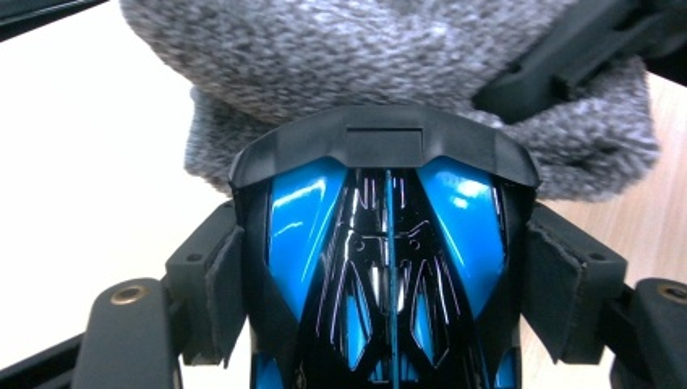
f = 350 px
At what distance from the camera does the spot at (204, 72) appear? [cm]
9.5 cm
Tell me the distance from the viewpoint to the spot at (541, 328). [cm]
7.2 cm
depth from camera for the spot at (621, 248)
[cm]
22.8 cm
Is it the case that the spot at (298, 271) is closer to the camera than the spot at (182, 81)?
yes
